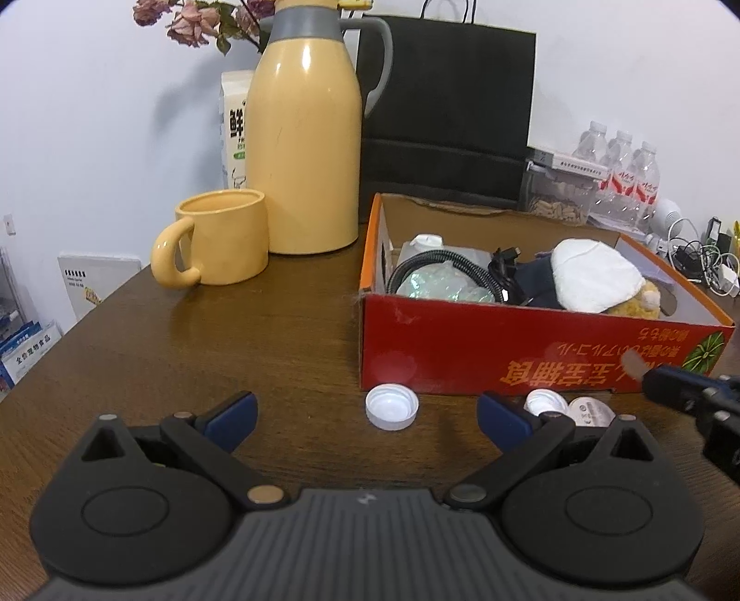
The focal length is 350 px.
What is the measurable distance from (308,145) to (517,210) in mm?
328

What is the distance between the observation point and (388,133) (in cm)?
44.1

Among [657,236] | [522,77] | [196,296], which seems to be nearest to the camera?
[196,296]

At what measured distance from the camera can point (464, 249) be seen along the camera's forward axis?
0.30 metres

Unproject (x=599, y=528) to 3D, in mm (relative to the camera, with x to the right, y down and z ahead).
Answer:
(41, 39, 41)

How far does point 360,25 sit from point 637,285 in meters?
0.39

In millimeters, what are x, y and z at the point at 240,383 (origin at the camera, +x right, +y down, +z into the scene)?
(-82, 48, 210)

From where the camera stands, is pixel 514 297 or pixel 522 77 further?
pixel 522 77

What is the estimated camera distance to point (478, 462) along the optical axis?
0.17 metres

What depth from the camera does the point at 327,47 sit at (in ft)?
0.95

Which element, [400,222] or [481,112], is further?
[481,112]

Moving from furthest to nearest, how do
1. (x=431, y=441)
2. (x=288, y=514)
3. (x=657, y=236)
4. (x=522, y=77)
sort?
(x=657, y=236) > (x=522, y=77) > (x=431, y=441) > (x=288, y=514)

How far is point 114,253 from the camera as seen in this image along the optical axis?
2.396ft

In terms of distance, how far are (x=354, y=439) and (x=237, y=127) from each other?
1.347 ft

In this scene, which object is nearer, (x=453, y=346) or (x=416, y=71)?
(x=453, y=346)

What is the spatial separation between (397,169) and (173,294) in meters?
0.34

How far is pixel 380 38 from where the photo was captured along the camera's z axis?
1.228 feet

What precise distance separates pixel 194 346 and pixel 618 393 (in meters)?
0.32

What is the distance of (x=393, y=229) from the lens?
1.241 feet

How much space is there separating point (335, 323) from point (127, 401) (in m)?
0.17

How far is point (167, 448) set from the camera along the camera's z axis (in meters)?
0.08

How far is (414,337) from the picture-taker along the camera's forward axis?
181 millimetres

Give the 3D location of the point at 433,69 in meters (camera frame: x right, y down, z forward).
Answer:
(0.091, -0.331, 0.387)
